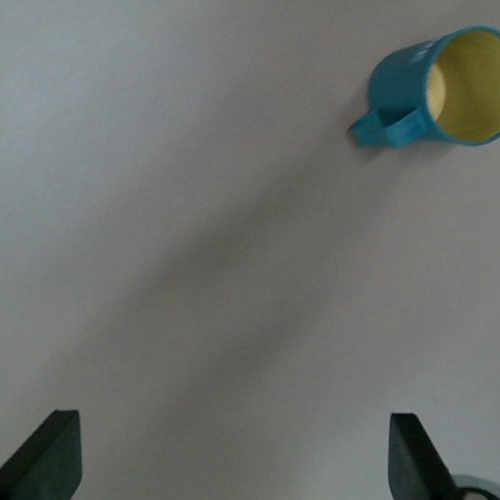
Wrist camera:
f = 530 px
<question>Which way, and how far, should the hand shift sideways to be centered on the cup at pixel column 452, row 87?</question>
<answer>16.1 centimeters to the right, approximately.</answer>
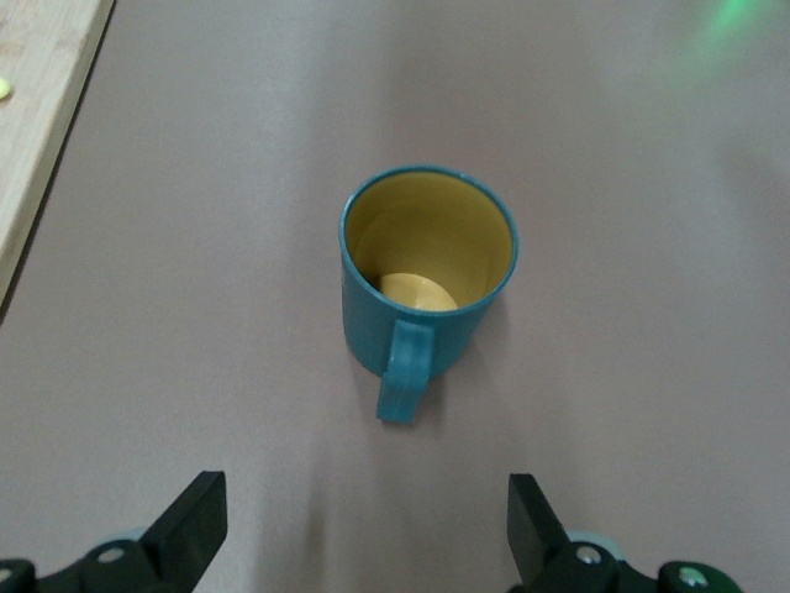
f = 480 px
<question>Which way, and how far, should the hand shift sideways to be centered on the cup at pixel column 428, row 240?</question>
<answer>2.7 centimeters to the right, approximately.</answer>
